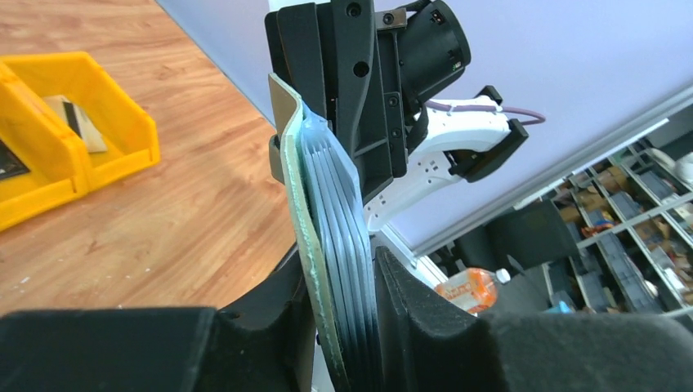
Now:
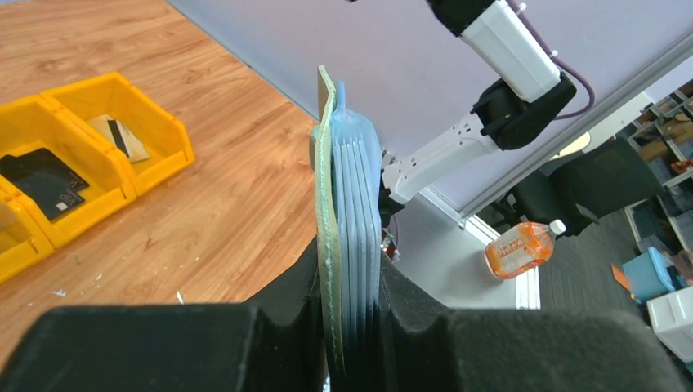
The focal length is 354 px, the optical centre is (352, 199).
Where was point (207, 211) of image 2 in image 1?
[164, 218]
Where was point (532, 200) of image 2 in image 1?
[470, 248]
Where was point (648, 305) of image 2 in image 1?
hidden
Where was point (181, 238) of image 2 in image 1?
[131, 245]
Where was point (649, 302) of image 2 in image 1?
hidden
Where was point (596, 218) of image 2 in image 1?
[522, 270]
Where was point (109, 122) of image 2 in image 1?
[65, 105]
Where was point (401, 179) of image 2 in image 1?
[372, 217]
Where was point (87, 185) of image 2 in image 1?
[27, 171]
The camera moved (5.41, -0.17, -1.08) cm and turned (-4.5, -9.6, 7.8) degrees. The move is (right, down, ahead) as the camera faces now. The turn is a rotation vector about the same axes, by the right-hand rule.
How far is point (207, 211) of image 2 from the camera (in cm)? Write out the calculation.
In image 1: (164, 218)
Lens distortion: small
Corrected for the turn = (164, 218) rotated by (4.5, 9.6, -7.8) degrees = (237, 210)
Parallax in x = 237 − 207 = 30 px
Pixels from centre = 237 − 352 = -115 px
Depth = (focal length × move right − pixels from centre × move ahead) ÷ parallax = (354 × 5.41 − (-115) × (-1.08)) ÷ 30 = (1915.14 − 124.2) ÷ 30 = 1790.94 ÷ 30 = 59.7 cm
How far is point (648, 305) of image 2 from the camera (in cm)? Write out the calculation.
In image 1: hidden, so can't triangulate
Depth ≈ 306.1 cm
